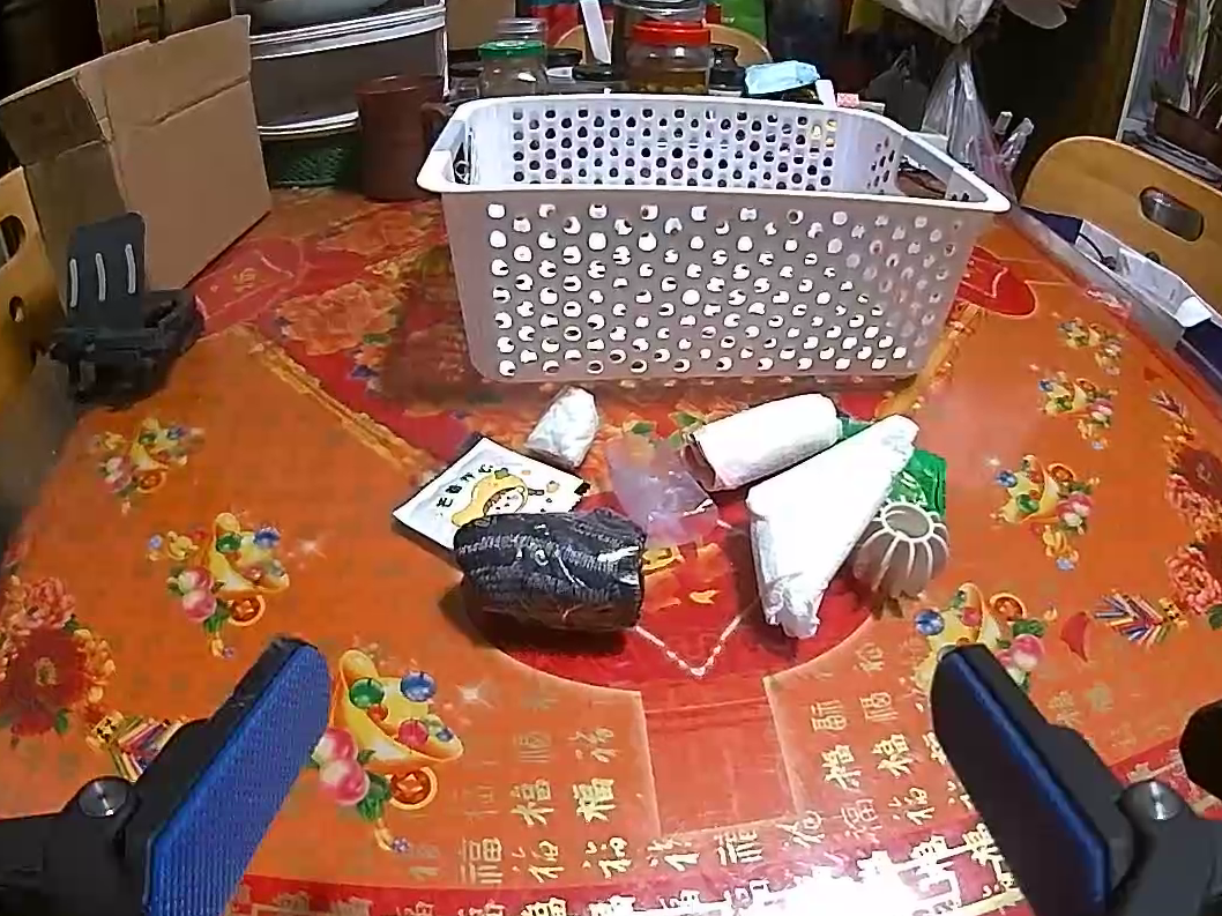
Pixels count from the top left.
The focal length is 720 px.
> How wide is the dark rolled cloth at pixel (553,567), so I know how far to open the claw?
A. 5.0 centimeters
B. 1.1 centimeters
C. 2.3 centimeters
A
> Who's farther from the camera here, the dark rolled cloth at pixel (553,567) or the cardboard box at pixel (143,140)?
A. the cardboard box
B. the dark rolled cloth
A
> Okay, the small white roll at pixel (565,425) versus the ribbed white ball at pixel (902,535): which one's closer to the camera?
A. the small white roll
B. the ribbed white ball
B
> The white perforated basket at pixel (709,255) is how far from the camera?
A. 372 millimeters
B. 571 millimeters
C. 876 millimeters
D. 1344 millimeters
A
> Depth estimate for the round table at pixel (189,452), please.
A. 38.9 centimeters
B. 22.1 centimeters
A
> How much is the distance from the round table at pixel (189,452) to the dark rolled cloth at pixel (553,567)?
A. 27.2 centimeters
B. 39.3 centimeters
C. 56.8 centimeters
A
